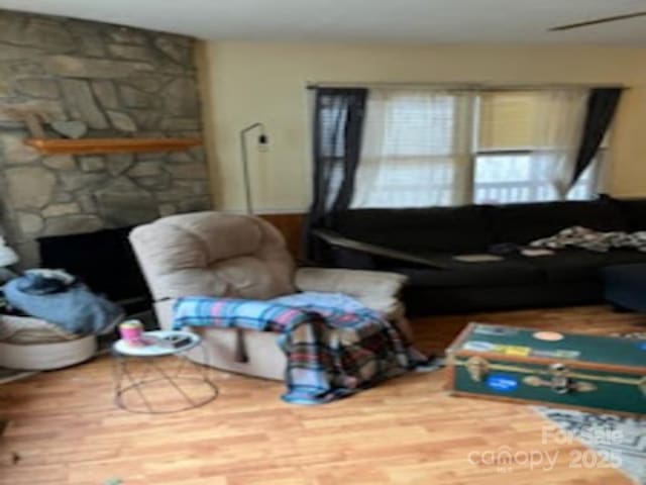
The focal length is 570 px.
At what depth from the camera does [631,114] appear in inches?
205

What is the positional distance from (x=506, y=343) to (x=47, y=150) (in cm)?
294

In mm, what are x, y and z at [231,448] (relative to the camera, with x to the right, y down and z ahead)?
(-392, 882, 2445)

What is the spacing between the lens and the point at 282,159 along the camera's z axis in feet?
15.5

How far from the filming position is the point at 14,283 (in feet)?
11.1

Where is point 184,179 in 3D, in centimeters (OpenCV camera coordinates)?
(-107, -49, 439)

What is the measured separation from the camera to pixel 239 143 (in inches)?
182

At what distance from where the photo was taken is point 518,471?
2219 mm

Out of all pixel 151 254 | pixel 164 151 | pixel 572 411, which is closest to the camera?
pixel 572 411

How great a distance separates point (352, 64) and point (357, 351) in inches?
106

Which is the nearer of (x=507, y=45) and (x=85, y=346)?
(x=85, y=346)

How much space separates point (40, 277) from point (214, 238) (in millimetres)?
1052

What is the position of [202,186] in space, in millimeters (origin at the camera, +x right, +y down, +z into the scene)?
(-952, -442, 4492)

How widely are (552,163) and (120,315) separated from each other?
386cm

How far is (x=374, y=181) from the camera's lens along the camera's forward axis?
16.0 feet

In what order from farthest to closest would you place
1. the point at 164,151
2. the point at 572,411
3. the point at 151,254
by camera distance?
1. the point at 164,151
2. the point at 151,254
3. the point at 572,411

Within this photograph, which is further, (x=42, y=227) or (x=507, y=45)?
(x=507, y=45)

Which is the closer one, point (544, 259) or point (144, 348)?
point (144, 348)

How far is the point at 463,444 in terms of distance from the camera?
243cm

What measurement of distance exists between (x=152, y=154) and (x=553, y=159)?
345 cm

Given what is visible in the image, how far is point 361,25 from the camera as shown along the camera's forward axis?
391 cm

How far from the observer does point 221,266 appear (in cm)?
349

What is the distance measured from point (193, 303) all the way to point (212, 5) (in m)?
1.71
